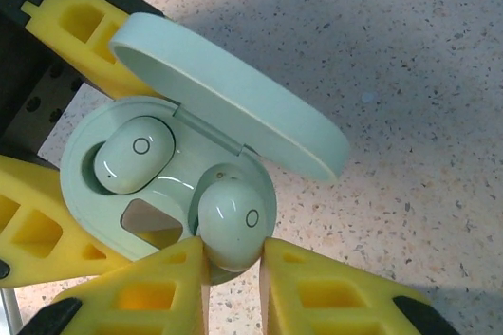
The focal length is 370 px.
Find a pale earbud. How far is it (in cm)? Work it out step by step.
Pixel: (232, 226)
Edge pixels: (232, 179), (232, 271)
Span in pixels = 271 − 179 = 92 px
Actual span ≈ 2.1 cm
Depth = focal length × actual span ÷ span in pixels = 370 × 2.1 ÷ 92 = 8.4 cm
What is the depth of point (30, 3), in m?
0.102
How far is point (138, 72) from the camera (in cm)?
9.4
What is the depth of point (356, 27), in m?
0.264
